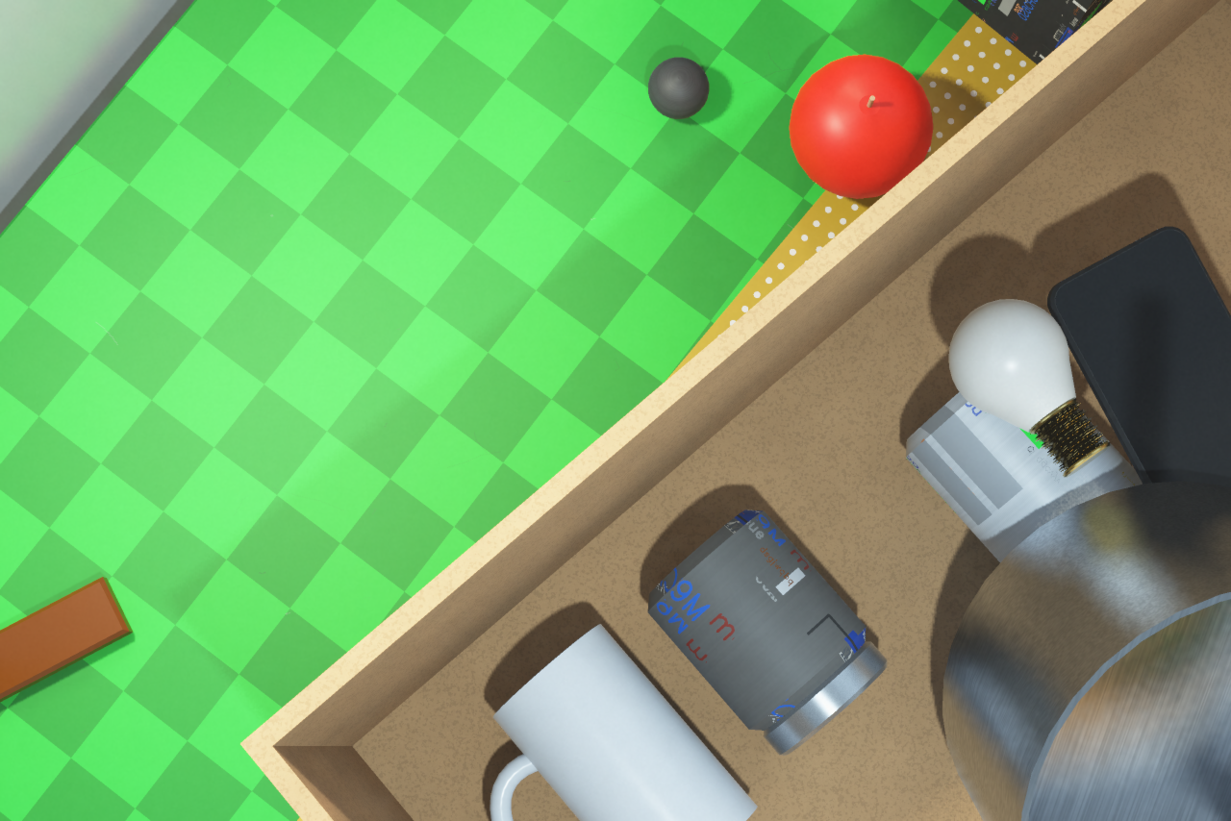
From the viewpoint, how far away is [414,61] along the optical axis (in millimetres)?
977

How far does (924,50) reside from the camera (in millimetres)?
979

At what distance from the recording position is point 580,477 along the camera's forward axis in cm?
71.8

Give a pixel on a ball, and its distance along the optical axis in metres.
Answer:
(678, 87), 0.943 metres

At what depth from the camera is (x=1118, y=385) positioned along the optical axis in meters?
0.856

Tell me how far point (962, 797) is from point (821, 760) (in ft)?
0.227

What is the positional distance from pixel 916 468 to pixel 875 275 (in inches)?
3.86

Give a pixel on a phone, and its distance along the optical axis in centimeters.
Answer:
(1155, 355), 85.8 centimeters

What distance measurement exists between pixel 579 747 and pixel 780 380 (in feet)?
0.707

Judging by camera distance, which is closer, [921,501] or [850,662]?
[850,662]

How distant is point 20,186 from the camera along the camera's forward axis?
0.993 meters

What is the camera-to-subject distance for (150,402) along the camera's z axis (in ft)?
3.104

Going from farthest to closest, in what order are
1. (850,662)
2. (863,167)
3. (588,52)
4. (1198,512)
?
(588,52), (863,167), (850,662), (1198,512)

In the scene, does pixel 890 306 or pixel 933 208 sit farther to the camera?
pixel 890 306

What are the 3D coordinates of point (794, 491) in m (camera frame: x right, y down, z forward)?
(0.089, 0.040, 0.935)

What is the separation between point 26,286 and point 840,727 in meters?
0.461

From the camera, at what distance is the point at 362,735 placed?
907 mm

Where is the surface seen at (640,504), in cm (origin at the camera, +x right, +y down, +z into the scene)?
(1.3, 4.6, 93.4)

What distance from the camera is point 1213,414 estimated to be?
0.858m
